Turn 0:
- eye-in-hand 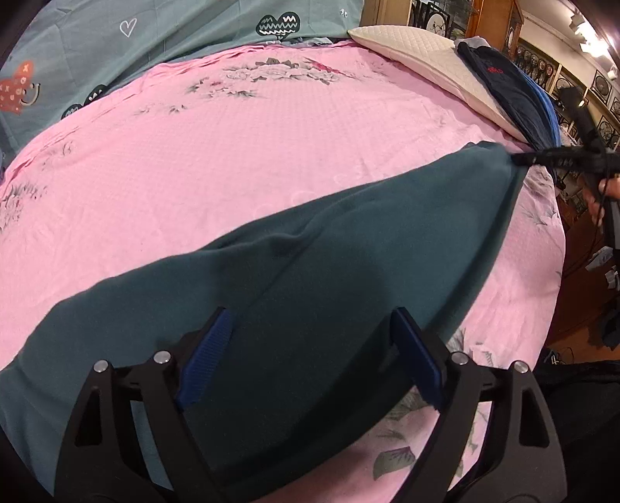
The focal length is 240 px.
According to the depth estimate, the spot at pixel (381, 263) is 13.8 cm from the camera.
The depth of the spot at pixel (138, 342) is 10.2 cm.
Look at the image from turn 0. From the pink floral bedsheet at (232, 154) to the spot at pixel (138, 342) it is 18.5 cm.
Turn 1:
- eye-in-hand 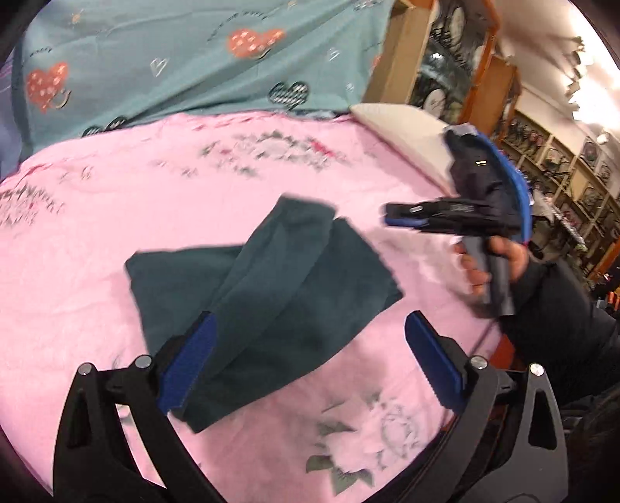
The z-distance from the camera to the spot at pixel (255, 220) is 32.3 cm.
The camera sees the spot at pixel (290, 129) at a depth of 60.0 cm.
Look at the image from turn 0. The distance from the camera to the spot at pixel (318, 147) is 22.7 cm.
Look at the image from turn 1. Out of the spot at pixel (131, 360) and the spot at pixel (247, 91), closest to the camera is the spot at pixel (131, 360).
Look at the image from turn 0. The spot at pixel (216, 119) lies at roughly 25.5 cm from the camera.
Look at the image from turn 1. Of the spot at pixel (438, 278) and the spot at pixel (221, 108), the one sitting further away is the spot at pixel (221, 108).
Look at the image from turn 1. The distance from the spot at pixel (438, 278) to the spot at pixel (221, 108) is 65.3 cm.
